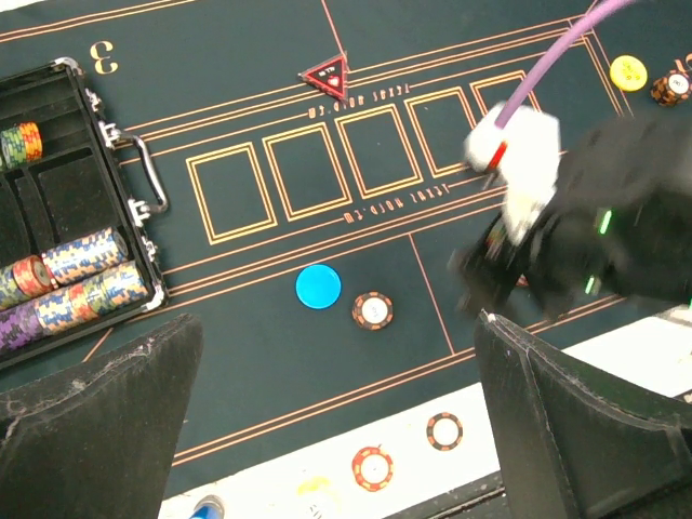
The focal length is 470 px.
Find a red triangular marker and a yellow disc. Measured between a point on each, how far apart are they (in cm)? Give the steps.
Red triangular marker: pixel (325, 76), depth ≈ 58.1 cm
Yellow disc: pixel (627, 69), depth ≈ 62.7 cm
Offset in the image plane ≈ 40.5 cm
Depth offset = 62.7 − 58.1 = 4.6 cm
Total distance = √(offset in the image plane² + depth offset²) = √(40.5² + 4.6²) = 40.8 cm
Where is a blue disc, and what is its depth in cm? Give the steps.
Pixel: (319, 285)
Edge pixels: (295, 286), (341, 286)
Size in pixels = 341 − 295 = 46 px
Physical size ≈ 5.1 cm
Distance = focal length × physical size / size in pixels = 470 × 5.1 / 46 = 52.1 cm
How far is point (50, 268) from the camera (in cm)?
46.4
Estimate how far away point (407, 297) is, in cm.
54.2
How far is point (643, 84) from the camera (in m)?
0.630
